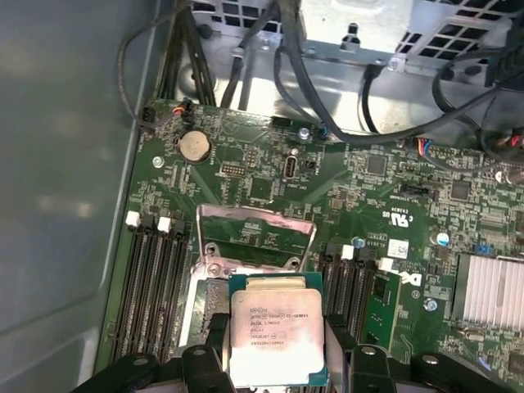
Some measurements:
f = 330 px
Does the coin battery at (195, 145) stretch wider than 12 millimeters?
yep
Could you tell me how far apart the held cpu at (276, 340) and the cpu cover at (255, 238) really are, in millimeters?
78
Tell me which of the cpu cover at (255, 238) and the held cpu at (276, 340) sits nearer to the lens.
held cpu
